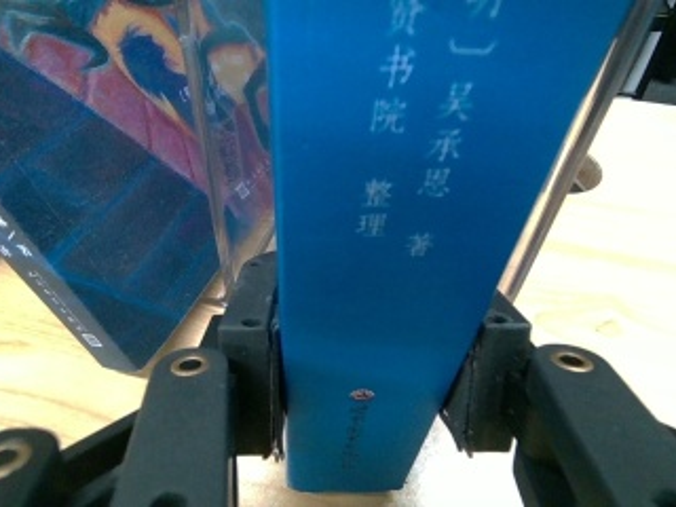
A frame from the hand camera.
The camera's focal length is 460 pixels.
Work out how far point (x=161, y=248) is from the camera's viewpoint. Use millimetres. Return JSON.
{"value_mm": 131}
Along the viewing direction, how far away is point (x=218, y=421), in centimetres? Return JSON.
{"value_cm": 5.4}
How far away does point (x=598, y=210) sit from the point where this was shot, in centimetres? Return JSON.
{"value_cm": 20.0}
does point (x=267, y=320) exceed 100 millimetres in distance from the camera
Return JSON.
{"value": false}
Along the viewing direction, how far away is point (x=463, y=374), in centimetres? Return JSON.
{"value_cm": 7.3}
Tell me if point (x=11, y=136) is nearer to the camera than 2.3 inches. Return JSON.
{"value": false}
